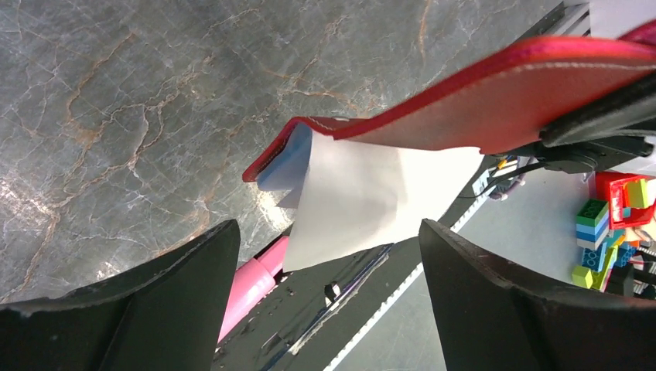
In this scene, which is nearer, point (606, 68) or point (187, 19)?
point (606, 68)

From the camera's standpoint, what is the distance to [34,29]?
17.4 centimetres

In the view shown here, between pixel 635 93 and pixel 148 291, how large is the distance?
0.133m

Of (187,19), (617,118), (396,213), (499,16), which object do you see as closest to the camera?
(617,118)

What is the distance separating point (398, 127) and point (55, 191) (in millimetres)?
207

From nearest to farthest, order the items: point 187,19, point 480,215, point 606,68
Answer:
point 606,68 → point 187,19 → point 480,215

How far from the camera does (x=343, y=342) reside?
0.340 m

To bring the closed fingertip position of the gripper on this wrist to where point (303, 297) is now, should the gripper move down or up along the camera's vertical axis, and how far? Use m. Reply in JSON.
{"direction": "down", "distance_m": 0.082}

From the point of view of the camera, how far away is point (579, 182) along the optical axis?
0.630 m

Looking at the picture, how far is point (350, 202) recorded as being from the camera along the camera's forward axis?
12.4 centimetres

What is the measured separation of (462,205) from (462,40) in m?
0.195

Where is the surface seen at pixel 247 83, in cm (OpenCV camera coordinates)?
(-6.2, -7.6, 24.3)

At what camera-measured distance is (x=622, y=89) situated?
0.090 metres

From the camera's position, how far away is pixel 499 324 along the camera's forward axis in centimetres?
8.0

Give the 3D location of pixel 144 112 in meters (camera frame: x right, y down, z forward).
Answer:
(-0.119, -0.047, 0.209)

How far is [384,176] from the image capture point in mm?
124

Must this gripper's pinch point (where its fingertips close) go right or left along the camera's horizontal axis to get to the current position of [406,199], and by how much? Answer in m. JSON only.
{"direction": "right", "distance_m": 0.032}

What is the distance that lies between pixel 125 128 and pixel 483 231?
436 mm

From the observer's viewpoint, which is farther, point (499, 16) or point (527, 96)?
point (499, 16)

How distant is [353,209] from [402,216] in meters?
0.029

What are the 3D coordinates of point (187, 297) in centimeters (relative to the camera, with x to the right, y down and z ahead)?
(-4.2, 3.2, 9.6)

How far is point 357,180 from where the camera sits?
0.119m

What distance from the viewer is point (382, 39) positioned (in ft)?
1.004

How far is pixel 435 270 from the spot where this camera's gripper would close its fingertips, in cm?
4.8

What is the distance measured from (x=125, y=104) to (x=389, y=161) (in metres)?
0.174

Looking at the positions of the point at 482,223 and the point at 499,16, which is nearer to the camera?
the point at 499,16

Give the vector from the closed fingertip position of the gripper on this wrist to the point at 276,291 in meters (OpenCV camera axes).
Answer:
(-0.047, 0.071, 0.139)
